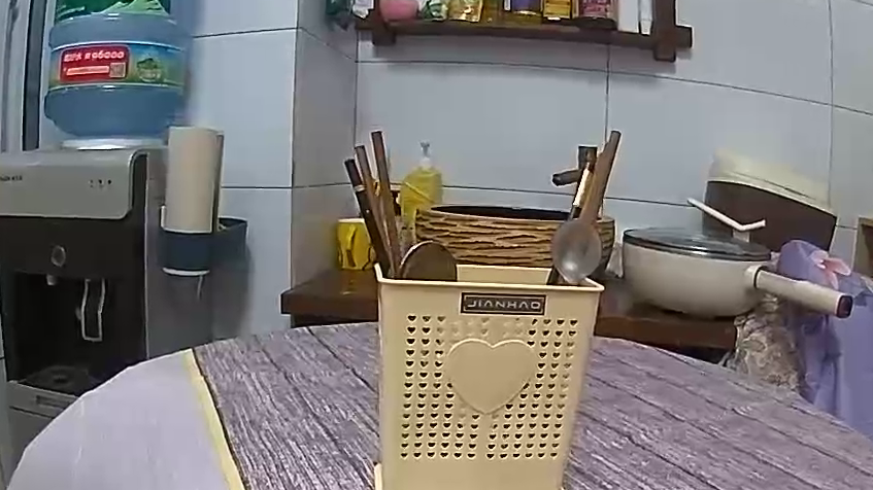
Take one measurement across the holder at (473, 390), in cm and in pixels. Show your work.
True span ≈ 13.2 cm
Opposite edges: (380, 385), (582, 388)
Apparent span = √((582 − 380)² + (388 − 385)²) = 202 px
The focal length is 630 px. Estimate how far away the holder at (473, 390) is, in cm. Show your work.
Depth = focal length × true span ÷ apparent span = 630 × 13.2 ÷ 202 = 41.2 cm
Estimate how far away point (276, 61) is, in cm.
107.2
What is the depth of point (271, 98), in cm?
109.0
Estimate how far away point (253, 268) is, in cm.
117.2
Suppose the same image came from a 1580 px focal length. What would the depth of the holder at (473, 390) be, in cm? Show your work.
Depth = focal length × true span ÷ apparent span = 1580 × 13.2 ÷ 202 = 103.2 cm
